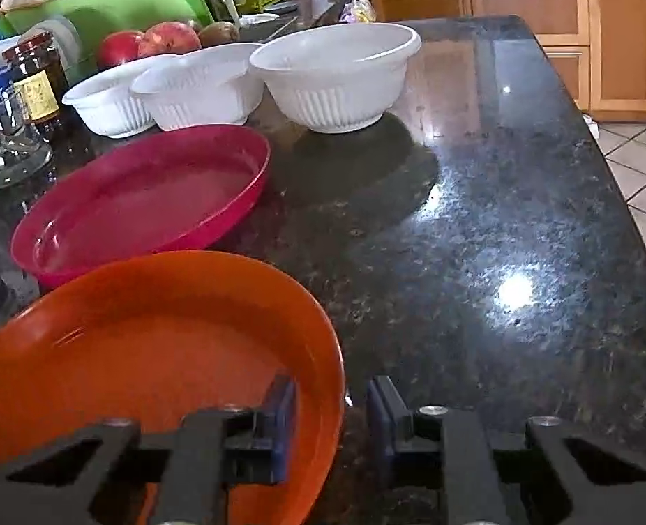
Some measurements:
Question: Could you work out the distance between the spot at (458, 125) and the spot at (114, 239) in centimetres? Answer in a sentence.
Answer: The distance from the spot at (458, 125) to the spot at (114, 239) is 24.6 centimeters.

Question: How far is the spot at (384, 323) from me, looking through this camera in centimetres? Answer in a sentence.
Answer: In camera coordinates, the spot at (384, 323) has a depth of 21.0 centimeters.

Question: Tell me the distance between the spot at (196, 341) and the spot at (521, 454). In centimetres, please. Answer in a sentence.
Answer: Between the spot at (196, 341) and the spot at (521, 454), the distance is 14.1 centimeters.

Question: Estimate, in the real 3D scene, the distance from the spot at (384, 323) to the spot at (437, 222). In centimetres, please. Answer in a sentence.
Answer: The vector from the spot at (384, 323) to the spot at (437, 222) has a length of 7.6 centimeters.

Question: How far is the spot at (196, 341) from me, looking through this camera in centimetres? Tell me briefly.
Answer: The scene depth at the spot at (196, 341) is 19.5 centimeters.

